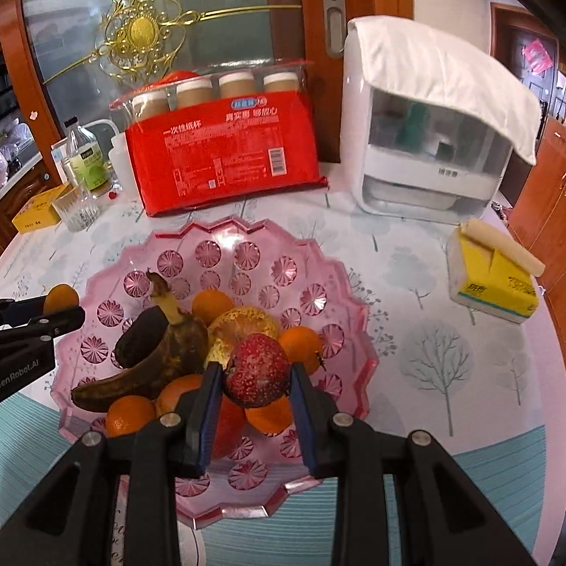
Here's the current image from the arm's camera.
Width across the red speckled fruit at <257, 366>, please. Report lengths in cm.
Approx. 2.7 centimetres
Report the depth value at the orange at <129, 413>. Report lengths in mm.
Approx. 164 millimetres
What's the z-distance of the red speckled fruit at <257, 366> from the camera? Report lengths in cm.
Approx. 10.6 centimetres
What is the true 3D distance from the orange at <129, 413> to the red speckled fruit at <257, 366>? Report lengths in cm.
Approx. 12.2 centimetres
